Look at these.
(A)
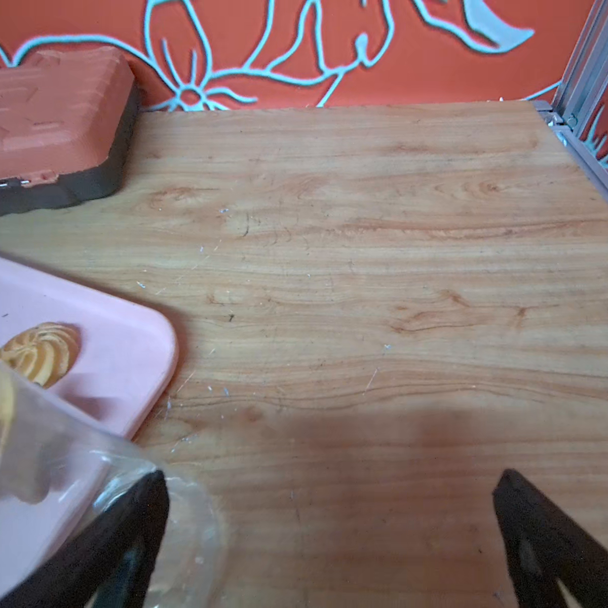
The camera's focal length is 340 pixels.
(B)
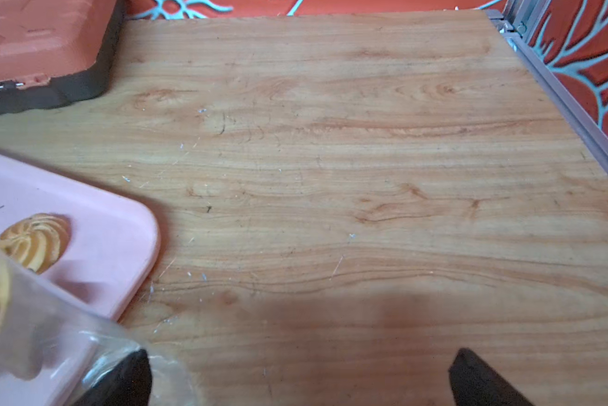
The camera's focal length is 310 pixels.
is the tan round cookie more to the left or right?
left
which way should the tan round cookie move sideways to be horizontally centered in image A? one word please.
right
